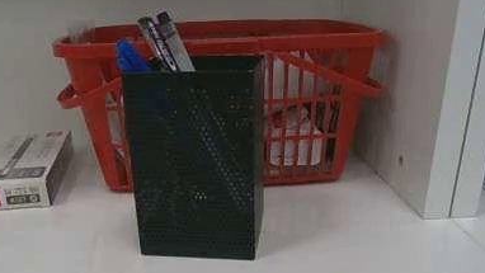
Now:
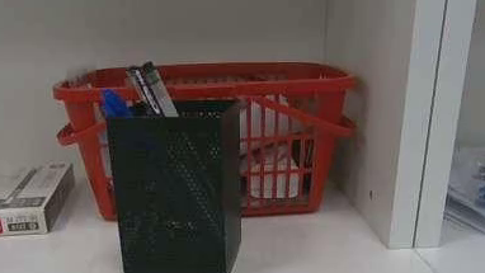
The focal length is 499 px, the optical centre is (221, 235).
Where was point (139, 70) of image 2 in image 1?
[152, 22]
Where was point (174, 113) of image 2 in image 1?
[192, 71]
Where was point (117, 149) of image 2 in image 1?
[134, 109]
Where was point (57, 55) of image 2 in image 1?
[52, 12]
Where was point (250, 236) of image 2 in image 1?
[272, 208]
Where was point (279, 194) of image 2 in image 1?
[301, 162]
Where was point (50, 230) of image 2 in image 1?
[52, 203]
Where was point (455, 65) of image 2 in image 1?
out of view
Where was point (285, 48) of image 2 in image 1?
[298, 5]
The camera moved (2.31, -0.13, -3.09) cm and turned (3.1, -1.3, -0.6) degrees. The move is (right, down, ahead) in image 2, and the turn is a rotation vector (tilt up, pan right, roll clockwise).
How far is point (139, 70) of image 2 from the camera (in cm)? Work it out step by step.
Same point in image 1: (152, 22)
Lens distortion: small
Corrected for the turn = (152, 22) rotated by (-3.1, 1.3, 0.6) degrees = (167, 53)
Shift in x = 167 - 139 = 28 px
Pixels from centre = 167 - 221 = -54 px
Depth = (focal length * move right - pixels from centre * move ahead) / shift = (499 * 2.31 - (-54) * (-3.09)) / 28 = (1152.69 - 166.86) / 28 = 985.83 / 28 = 35.2 cm
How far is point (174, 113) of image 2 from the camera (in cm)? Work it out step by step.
Same point in image 1: (192, 71)
Lens distortion: small
Corrected for the turn = (192, 71) rotated by (-3.1, 1.3, 0.6) degrees = (205, 100)
Shift in x = 205 - 174 = 31 px
Pixels from centre = 205 - 221 = -16 px
Depth = (focal length * move right - pixels from centre * move ahead) / shift = (499 * 2.31 - (-16) * (-3.09)) / 31 = (1152.69 - 49.44) / 31 = 1103.25 / 31 = 35.6 cm
